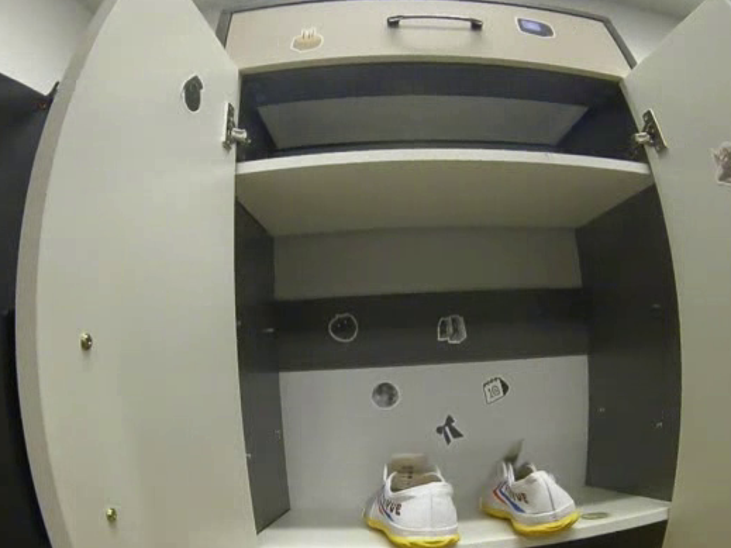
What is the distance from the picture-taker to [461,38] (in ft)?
1.409

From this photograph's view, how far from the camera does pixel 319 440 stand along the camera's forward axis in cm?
56.7

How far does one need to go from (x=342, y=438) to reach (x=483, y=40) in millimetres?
594

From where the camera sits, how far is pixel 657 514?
331 mm

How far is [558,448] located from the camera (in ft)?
1.850

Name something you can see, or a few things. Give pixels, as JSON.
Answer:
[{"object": "handle", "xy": [433, 23]}]

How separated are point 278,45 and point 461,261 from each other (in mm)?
401

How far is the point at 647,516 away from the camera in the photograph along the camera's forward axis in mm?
332

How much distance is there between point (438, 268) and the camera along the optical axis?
2.050ft

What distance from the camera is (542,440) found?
0.568 metres

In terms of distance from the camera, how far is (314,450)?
22.16 inches

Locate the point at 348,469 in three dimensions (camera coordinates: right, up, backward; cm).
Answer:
(-2.3, -30.0, -55.8)

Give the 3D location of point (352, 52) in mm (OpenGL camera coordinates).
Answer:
(-12, 264, -416)
